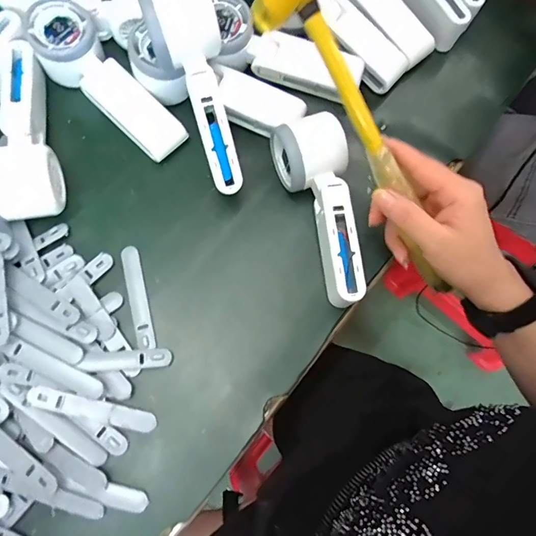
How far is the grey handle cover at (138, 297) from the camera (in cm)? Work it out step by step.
Edge pixels: (127, 246), (148, 349)
Actual size ≈ 8.9 cm
Size in pixels = √((148 − 127)² + (349 − 246)²) = 105 px
Focal length ≈ 410 px
Depth = focal length × actual size ÷ size in pixels = 410 × 8.9 ÷ 105 = 34.8 cm
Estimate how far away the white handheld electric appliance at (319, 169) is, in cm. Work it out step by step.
Edge pixels: (298, 118), (359, 300)
Actual size ≈ 16.7 cm
Size in pixels = √((359 − 298)² + (300 − 118)²) = 192 px
Depth = focal length × actual size ÷ size in pixels = 410 × 16.7 ÷ 192 = 35.7 cm
